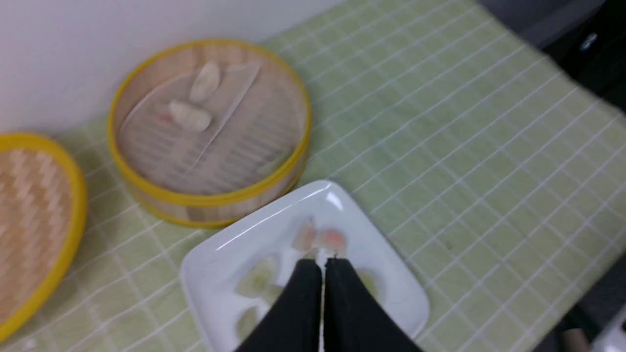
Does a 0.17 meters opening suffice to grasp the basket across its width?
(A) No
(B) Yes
A
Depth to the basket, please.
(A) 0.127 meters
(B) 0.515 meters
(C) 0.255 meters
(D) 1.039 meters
B
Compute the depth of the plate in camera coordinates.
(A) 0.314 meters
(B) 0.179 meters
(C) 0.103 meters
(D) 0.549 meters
D
